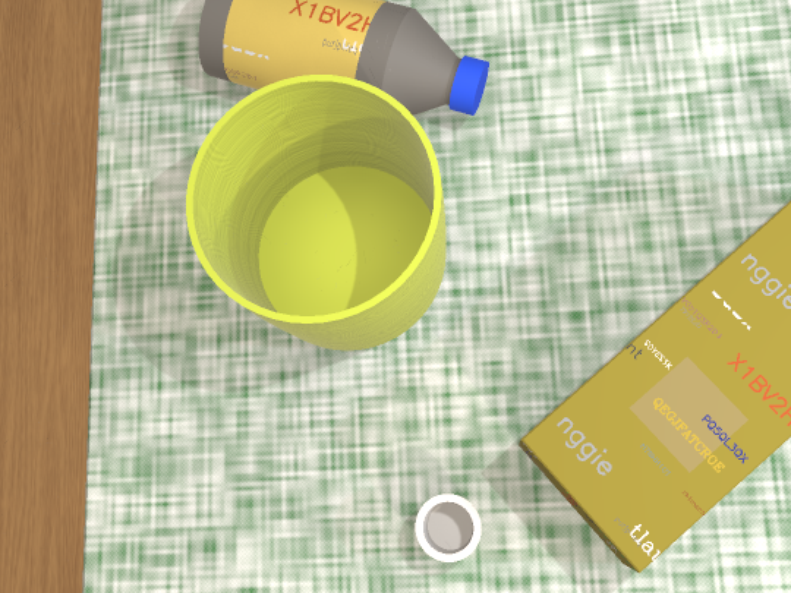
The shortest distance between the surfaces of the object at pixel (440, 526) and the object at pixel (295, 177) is 85 mm.
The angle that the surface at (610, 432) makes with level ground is 0 degrees.
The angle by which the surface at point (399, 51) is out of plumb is 57 degrees.
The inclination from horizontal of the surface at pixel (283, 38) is 24 degrees.
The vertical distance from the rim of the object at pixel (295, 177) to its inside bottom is 112 mm.
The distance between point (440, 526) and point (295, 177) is 206 mm.
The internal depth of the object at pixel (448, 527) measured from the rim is 20 mm.
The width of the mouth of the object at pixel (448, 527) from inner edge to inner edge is 25 mm.
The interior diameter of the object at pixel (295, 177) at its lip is 111 mm.
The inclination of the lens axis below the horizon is 77 degrees.
